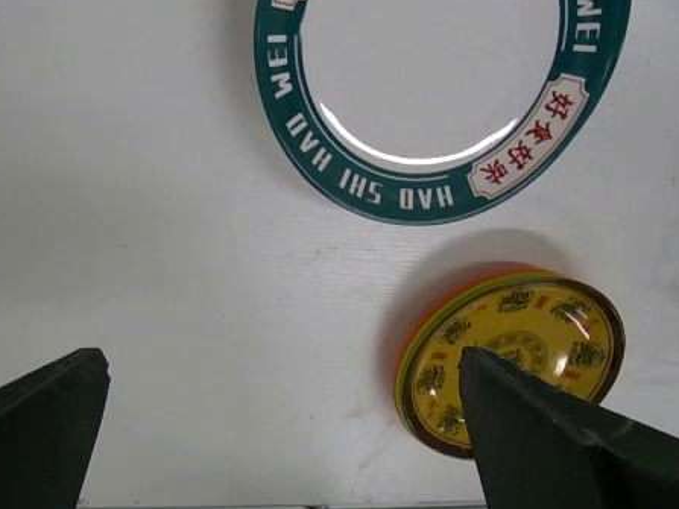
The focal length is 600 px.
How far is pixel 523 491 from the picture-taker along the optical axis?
10.8 centimetres

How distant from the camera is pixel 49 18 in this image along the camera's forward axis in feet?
0.892

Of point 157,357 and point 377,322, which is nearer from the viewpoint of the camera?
point 157,357

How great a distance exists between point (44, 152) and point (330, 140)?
14.5 centimetres

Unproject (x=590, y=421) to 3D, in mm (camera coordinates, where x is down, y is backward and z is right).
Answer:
(26, -94, 39)

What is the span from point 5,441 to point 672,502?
0.098 m

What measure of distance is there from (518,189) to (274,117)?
0.138 meters

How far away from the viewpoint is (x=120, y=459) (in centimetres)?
38.5

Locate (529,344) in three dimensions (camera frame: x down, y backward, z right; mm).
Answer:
(60, -401, 126)

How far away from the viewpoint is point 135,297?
339 millimetres

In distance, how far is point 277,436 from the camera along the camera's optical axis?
405 mm

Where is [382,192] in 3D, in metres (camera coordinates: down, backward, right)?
(-0.032, -0.315, 0.022)

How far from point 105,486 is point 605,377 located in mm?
355

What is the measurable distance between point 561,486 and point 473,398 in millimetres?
47

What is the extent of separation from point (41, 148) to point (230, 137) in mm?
95

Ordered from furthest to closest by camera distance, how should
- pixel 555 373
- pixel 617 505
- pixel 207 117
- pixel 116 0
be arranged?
pixel 555 373 > pixel 207 117 > pixel 116 0 > pixel 617 505

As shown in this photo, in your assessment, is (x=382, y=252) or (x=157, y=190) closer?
(x=157, y=190)

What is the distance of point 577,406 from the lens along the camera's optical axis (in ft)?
0.333

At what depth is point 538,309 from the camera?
386 millimetres

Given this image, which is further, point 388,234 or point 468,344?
point 468,344

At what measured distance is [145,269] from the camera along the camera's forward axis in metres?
0.333

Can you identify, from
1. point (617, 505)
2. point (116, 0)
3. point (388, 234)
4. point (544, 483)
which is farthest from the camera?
point (388, 234)

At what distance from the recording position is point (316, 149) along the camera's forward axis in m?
0.298
